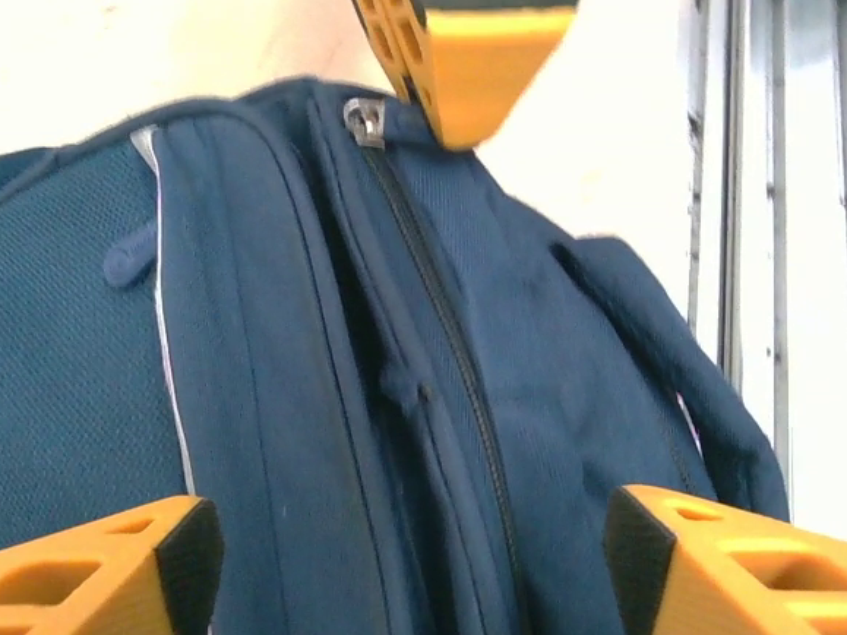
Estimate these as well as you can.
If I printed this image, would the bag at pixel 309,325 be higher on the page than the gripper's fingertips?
yes
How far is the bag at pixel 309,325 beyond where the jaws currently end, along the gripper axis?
2 inches
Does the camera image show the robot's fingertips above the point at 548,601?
yes
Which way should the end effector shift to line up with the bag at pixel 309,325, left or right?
left
